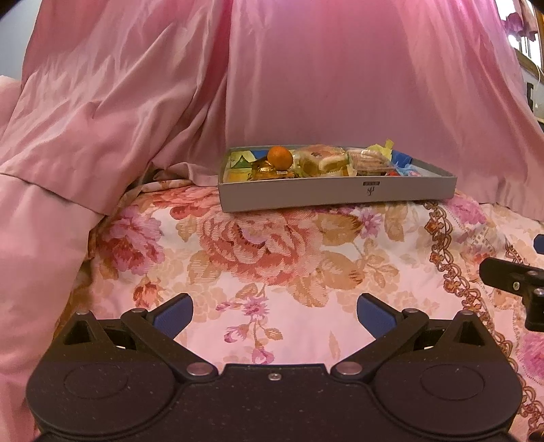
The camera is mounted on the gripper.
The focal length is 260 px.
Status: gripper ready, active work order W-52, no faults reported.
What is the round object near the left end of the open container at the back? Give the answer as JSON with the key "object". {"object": "orange"}
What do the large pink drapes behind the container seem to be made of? They seem to be made of smooth, slightly shiny fabric.
Which is the far one, the object at (136, 102) or the orange fruit at (279, 157)? The object at (136, 102).
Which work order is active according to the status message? Work order W-52
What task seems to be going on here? The gripper seems to be facing a box of assorted items on a bed, perhaps to pick something from it.
